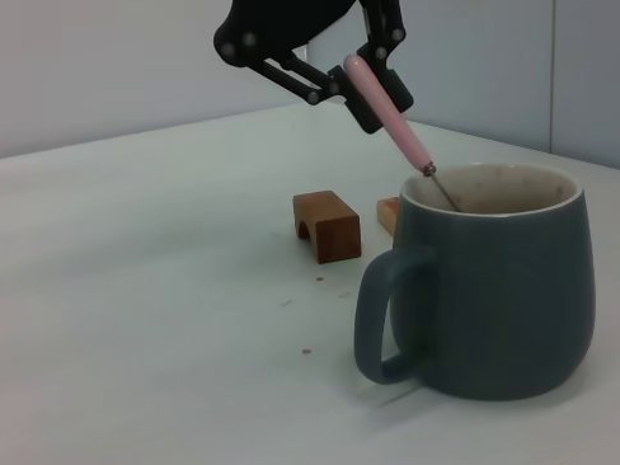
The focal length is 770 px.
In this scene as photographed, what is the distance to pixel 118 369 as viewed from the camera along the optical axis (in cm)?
39.7

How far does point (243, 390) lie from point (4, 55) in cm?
60.2

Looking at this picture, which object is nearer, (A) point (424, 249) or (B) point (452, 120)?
(A) point (424, 249)

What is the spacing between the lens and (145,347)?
41.5 cm

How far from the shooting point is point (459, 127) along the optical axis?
2.628ft

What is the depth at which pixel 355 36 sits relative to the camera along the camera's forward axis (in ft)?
2.964

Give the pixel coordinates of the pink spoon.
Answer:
(391, 121)

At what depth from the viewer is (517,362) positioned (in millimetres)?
331

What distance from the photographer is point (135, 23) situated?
87.7cm

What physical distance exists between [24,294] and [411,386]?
0.267m

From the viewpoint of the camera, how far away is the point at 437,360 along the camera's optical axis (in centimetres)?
34.5

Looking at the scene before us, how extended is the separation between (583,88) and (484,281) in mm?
401

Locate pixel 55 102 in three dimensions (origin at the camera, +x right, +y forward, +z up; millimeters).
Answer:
(-283, 862, 145)

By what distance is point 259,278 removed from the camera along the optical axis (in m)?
0.490

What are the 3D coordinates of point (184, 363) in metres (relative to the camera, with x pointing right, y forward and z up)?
(-0.064, 0.396, -0.067)

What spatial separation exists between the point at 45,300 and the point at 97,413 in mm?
144

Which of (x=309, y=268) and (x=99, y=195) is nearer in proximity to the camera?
(x=309, y=268)
